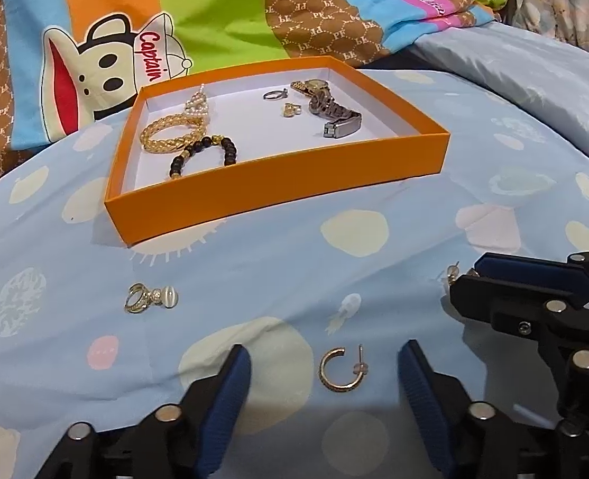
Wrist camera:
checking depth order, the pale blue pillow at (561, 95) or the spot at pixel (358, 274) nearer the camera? The spot at pixel (358, 274).
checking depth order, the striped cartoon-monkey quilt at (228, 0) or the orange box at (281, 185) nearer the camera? The orange box.
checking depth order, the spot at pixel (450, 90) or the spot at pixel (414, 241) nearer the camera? The spot at pixel (414, 241).
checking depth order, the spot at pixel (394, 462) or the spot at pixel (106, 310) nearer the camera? The spot at pixel (394, 462).
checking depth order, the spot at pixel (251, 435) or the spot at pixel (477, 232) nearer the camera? The spot at pixel (251, 435).
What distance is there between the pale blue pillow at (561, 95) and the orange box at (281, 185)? 39.9 cm.
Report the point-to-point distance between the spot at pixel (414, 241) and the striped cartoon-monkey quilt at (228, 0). 43.2 cm.
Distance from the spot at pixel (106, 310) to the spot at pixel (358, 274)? 12.6 cm.
